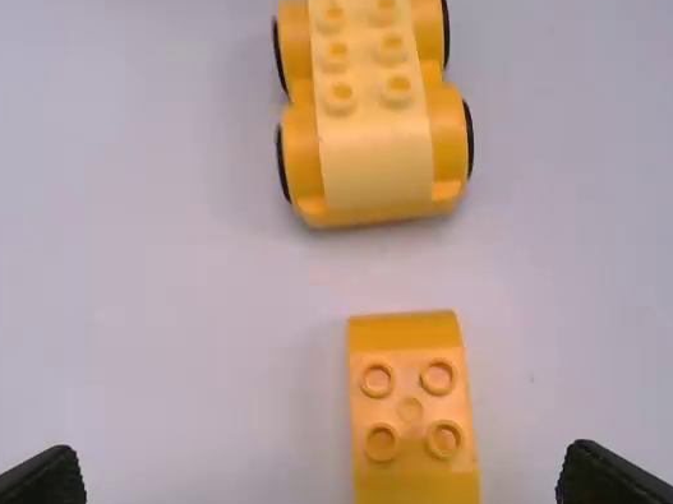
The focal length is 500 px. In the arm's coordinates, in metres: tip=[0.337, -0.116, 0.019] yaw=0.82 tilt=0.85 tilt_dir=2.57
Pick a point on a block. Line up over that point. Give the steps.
Block: pixel (414, 484)
Spot straight below the gripper: (349, 475)
Error right in the image: about 0.016 m
Error up in the image: about -0.003 m
Image right, in the arm's axes = (cos(yaw), sin(yaw)) = (cos(0.82), sin(0.82)) = (0.682, 0.731)
Image up, in the arm's axes = (-sin(yaw), cos(yaw)) = (-0.731, 0.682)
Move = error right * image right + error up * image up = 0.016 * (0.682, 0.731) + (-0.003) * (-0.731, 0.682) = (0.013, 0.010) m
Target = tip + move = (0.337, -0.116) + (0.013, 0.010) = (0.350, -0.106) m
Distance to move = sqrt(0.013^2 + 0.010^2) = 0.016 m
Already lined up (within 0.02 m)? 0.016 < 0.02, so yes
